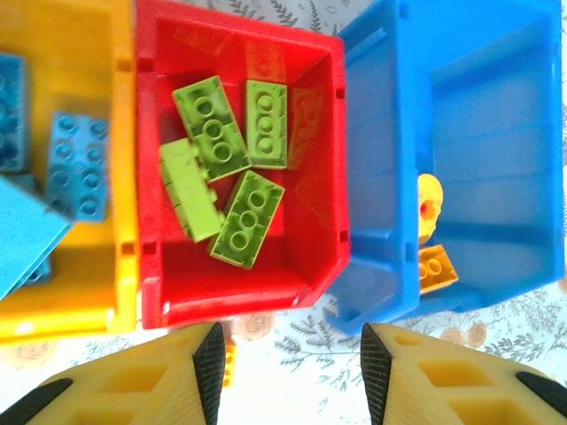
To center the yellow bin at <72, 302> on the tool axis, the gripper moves 121 mm left and 56 mm down.
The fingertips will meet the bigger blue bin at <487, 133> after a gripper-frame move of 168 mm right, 6 mm up and 222 mm forward.
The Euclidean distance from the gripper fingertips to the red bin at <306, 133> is 177 mm.
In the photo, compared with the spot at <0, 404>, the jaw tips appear higher.
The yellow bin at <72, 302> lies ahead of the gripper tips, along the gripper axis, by 80 mm.
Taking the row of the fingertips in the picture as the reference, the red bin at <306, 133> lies above it.
